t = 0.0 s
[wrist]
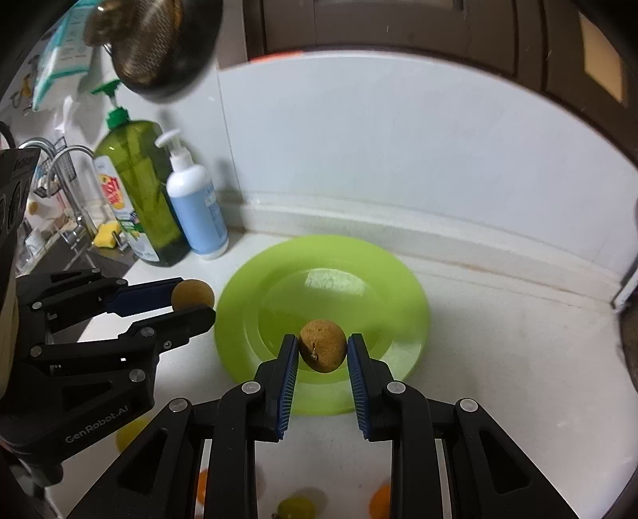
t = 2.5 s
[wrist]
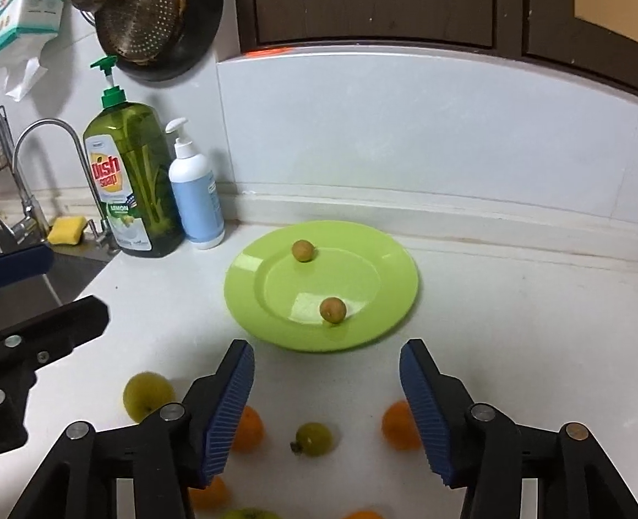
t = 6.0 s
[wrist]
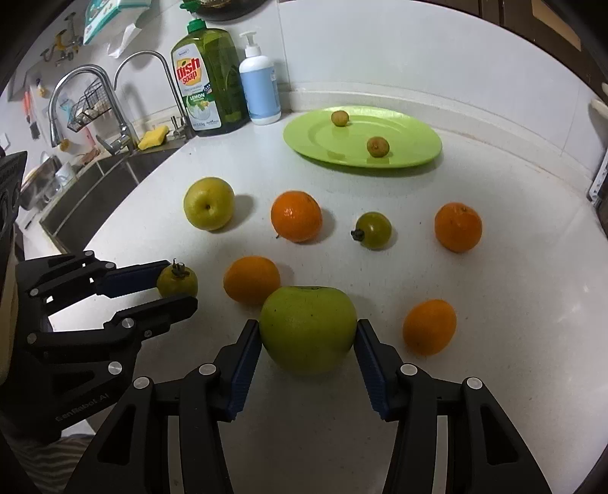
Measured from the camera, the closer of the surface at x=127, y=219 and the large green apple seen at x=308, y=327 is the large green apple seen at x=308, y=327.
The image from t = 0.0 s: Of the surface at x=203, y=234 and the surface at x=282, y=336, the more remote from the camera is the surface at x=203, y=234.
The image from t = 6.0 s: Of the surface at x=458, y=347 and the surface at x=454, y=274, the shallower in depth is the surface at x=458, y=347.
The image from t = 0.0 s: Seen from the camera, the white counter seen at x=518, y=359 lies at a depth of 0.197 metres.
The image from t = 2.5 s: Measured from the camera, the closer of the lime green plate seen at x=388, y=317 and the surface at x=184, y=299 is the lime green plate seen at x=388, y=317.
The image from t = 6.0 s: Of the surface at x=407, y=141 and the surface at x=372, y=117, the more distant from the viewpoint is the surface at x=372, y=117.
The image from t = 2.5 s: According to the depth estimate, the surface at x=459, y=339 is 0.318 metres from the camera.
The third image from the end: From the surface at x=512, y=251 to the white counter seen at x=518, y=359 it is 0.142 metres.
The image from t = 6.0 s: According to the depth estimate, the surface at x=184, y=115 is 0.384 metres from the camera.
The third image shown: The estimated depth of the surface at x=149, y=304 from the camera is 0.105 metres.
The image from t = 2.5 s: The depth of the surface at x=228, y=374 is 0.094 metres.
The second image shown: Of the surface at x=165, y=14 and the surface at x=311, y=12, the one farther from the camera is the surface at x=311, y=12.
